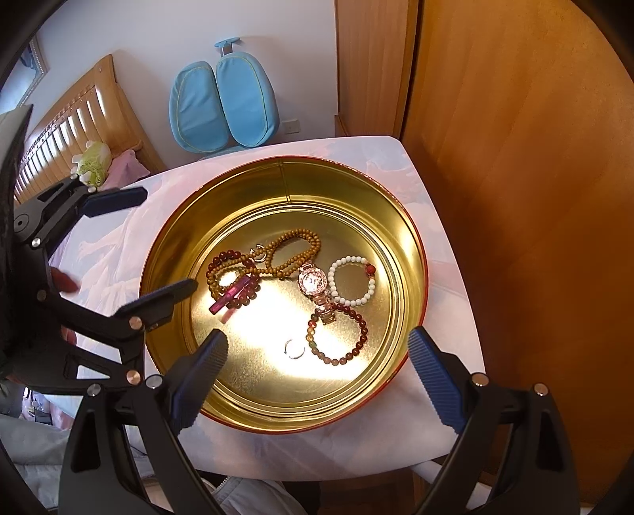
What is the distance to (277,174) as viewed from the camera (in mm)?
277

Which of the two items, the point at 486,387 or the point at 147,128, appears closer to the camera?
the point at 486,387

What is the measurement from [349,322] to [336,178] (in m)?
0.160

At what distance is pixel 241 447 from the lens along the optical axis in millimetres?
188

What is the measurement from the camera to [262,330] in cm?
24.7

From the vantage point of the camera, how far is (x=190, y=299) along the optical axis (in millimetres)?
264

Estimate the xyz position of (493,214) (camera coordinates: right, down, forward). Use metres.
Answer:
(0.230, -0.064, 0.255)

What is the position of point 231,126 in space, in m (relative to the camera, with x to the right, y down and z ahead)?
(-0.350, -0.542, 0.803)

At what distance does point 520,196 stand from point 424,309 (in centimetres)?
19.2

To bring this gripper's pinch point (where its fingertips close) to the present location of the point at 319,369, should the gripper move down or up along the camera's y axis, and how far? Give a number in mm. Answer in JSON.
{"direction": "down", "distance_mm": 69}

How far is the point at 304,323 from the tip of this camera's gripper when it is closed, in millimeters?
122

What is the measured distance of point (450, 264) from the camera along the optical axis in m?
0.271

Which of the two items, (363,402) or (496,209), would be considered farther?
(496,209)

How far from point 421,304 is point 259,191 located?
0.753ft

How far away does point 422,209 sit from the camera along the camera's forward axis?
0.313 m

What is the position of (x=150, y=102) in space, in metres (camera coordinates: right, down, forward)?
(-0.877, -0.837, 0.813)

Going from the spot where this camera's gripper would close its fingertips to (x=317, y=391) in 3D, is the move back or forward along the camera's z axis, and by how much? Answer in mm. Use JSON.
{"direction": "forward", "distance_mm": 85}

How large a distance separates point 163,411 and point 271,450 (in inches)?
7.42

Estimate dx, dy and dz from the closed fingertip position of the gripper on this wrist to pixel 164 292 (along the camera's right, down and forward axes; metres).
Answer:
(-0.087, -0.020, -0.016)

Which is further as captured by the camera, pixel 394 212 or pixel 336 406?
pixel 394 212

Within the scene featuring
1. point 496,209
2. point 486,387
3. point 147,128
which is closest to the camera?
point 486,387

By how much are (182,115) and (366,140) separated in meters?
0.765

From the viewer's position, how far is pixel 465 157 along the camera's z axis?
0.946 feet

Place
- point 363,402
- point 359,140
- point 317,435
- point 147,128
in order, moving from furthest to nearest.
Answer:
point 147,128 → point 359,140 → point 317,435 → point 363,402

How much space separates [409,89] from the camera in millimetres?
383

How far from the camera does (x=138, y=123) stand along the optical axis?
2.864 ft

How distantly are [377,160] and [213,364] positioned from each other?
37.4cm
